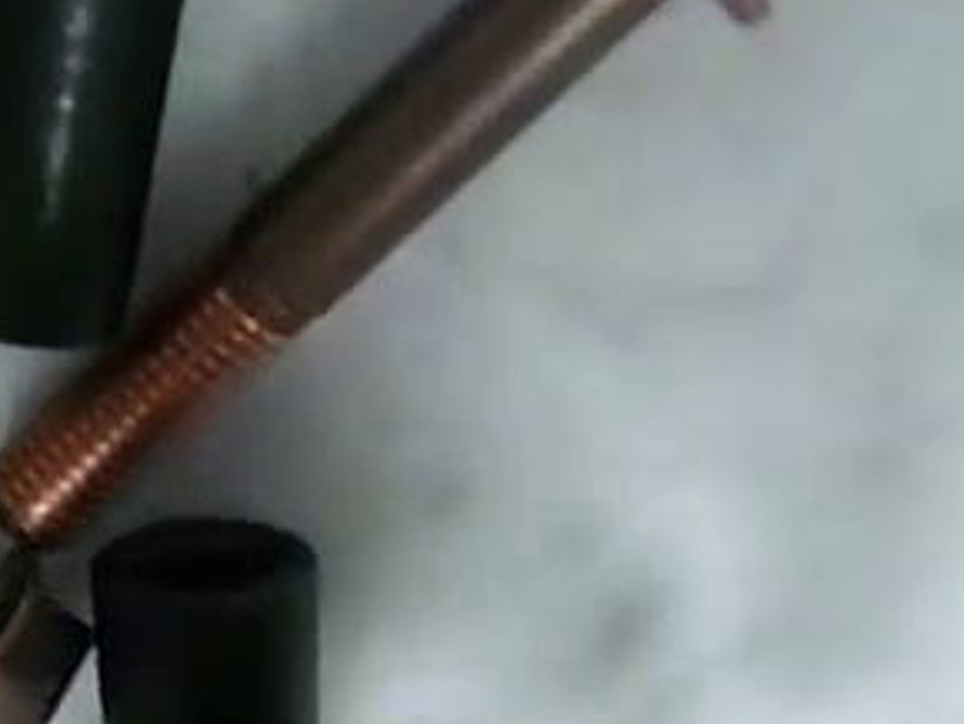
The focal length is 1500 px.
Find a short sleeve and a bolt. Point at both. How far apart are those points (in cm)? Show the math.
Short sleeve: pixel (208, 665), depth: about 11.4 cm
Bolt: pixel (415, 125), depth: about 10.3 cm
Offset in the image plane: about 4.1 cm
Depth offset = 11.4 - 10.3 = 1.1 cm
Straight-line distance = sqrt(offset in the image plane^2 + depth offset^2) = sqrt(4.1^2 + 1.1^2) = 4.2 cm
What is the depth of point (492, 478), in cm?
12.4
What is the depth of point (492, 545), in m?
0.126
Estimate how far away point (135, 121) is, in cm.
10.2
